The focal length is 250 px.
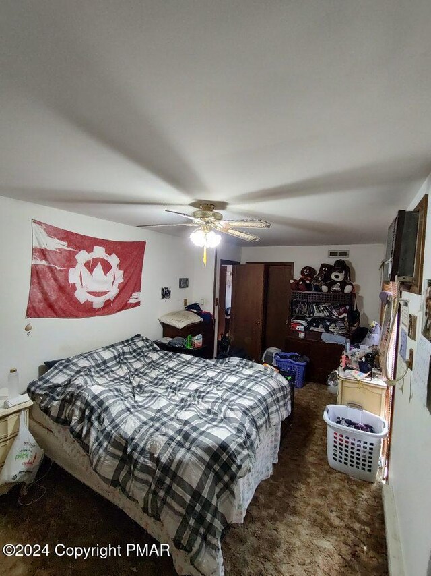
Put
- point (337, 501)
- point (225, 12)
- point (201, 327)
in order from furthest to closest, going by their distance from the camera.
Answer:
point (201, 327)
point (337, 501)
point (225, 12)

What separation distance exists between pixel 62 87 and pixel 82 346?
8.54ft

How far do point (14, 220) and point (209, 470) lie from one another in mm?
2511

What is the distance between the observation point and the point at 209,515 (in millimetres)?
1359

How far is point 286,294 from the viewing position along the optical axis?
5023mm

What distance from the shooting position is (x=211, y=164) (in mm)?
1344

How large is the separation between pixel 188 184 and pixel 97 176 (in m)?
0.57

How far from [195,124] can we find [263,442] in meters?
2.22

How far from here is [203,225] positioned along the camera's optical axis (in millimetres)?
2156

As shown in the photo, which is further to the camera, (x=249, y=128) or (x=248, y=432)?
(x=248, y=432)

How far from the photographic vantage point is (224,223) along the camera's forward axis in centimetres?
210

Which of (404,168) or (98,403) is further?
(98,403)

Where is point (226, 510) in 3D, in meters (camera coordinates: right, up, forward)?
(0.06, -1.28, 1.45)

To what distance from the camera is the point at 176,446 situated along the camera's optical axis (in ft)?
5.11

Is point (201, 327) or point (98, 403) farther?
point (201, 327)

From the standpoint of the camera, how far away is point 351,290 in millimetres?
4156

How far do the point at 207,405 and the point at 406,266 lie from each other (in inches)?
67.8

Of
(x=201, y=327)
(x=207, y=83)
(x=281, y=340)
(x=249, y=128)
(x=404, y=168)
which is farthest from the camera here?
(x=281, y=340)

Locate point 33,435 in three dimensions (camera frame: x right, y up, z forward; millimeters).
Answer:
(-1678, -1355, 2326)

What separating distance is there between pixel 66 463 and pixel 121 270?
200 centimetres

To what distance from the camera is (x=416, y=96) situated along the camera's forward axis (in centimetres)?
80

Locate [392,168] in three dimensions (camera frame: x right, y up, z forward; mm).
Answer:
(926, 626, 1323)

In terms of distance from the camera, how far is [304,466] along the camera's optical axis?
2324 mm
